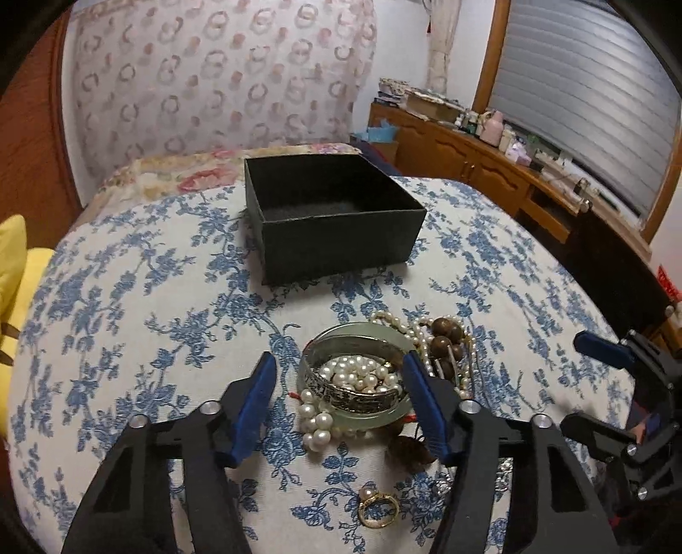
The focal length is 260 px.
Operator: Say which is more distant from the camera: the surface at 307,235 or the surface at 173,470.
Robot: The surface at 307,235.
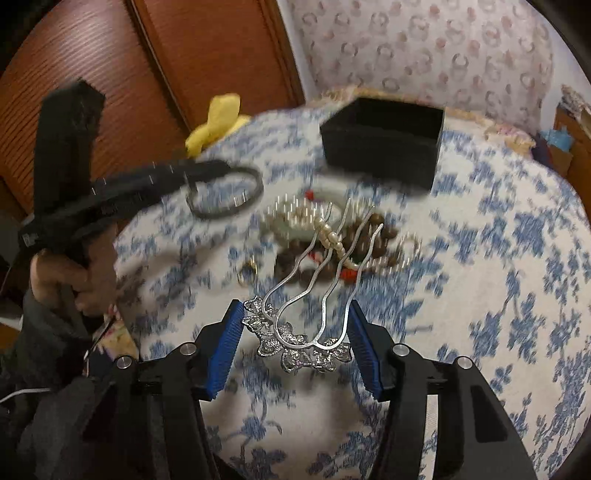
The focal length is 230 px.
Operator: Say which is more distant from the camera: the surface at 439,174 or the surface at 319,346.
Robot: The surface at 439,174.
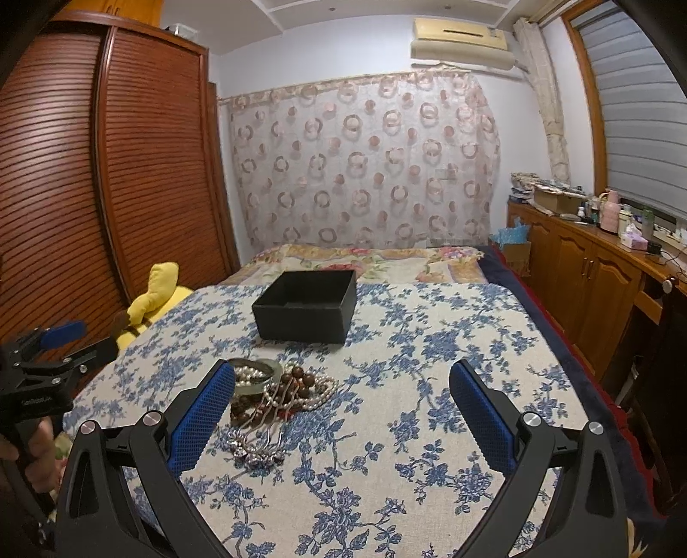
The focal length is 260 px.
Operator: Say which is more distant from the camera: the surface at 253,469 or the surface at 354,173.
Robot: The surface at 354,173.
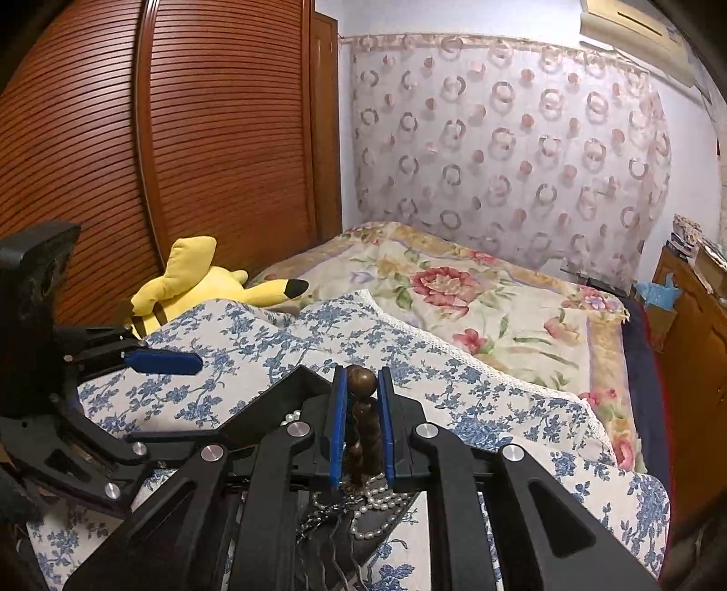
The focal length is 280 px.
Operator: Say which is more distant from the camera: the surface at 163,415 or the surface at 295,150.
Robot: The surface at 295,150.
